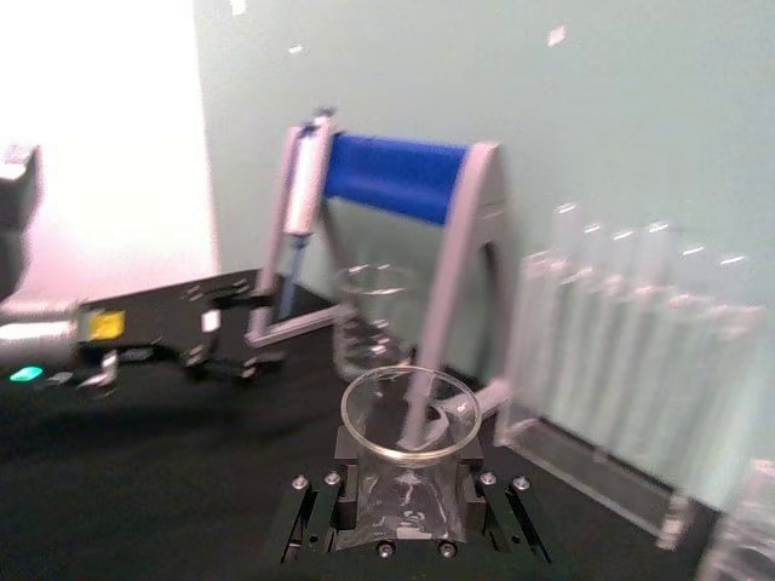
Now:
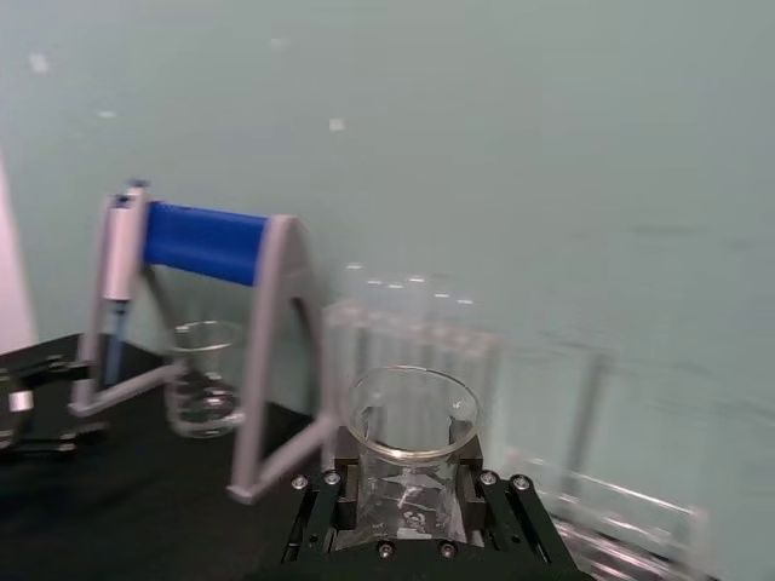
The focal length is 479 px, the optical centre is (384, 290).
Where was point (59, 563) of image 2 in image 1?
[236, 482]
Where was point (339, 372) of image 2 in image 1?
[529, 334]
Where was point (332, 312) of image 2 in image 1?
[531, 263]
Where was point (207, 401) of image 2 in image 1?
[371, 349]
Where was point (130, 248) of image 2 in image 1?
[313, 180]
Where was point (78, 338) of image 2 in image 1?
[256, 270]
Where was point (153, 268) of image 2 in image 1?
[329, 205]
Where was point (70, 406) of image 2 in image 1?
[246, 336]
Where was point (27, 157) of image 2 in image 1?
[223, 99]
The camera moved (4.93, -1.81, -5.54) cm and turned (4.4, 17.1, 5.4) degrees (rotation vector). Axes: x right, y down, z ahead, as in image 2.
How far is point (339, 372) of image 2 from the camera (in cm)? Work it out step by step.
In image 1: (529, 334)
Lens distortion: small
With the camera's turn undone = (529, 334) rotated by (-4.4, -17.1, -5.4) degrees = (388, 362)
Parallax in x = 388 − 339 = 49 px
Pixels from centre = 388 − 384 = 4 px
Depth = (focal length × move right − pixels from centre × move ahead) / parallax = (479 × 4.93 − 4 × (-5.54)) / 49 = (2361.47 − (-22.16)) / 49 = 2383.63 / 49 = 48.6 cm
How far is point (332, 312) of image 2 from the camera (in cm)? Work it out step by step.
In image 1: (531, 263)
Lens distortion: small
With the camera's turn undone = (531, 263) rotated by (-4.4, -17.1, -5.4) degrees = (382, 294)
Parallax in x = 382 − 332 = 50 px
Pixels from centre = 382 − 384 = -2 px
Depth = (focal length × move right − pixels from centre × move ahead) / parallax = (479 × 4.93 − (-2) × (-5.54)) / 50 = (2361.47 − 11.08) / 50 = 2350.39 / 50 = 47.0 cm
